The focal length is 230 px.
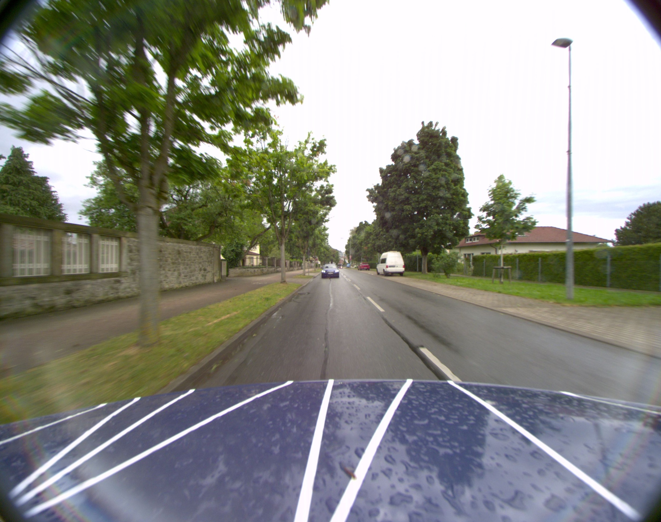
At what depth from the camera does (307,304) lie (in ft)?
30.7

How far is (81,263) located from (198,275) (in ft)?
19.2

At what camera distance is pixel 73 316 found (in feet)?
20.8

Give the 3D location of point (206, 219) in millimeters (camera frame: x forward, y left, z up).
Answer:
(15744, 8508, 2972)

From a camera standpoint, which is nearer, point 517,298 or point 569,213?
point 569,213

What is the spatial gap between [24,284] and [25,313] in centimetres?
72

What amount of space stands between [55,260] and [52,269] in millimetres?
246

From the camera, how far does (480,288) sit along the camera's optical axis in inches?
472

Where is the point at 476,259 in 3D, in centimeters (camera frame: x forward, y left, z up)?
(2217, -1383, 43)

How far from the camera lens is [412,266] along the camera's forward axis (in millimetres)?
38087

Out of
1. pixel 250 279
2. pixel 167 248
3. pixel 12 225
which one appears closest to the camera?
pixel 12 225

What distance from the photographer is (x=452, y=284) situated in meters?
14.2

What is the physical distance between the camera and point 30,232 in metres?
5.66

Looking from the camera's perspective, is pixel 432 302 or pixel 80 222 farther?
pixel 80 222

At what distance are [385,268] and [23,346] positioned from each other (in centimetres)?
2194

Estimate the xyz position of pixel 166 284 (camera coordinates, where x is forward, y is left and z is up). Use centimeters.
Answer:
(1030, 734, -91)

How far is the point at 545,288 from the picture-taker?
10942 mm

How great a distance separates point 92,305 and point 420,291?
504 inches

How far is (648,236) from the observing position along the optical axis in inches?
1474

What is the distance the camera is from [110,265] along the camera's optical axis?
311 inches

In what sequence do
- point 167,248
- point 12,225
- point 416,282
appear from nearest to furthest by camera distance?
point 12,225
point 167,248
point 416,282

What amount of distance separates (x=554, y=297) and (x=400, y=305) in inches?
223

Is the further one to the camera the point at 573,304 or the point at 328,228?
the point at 328,228
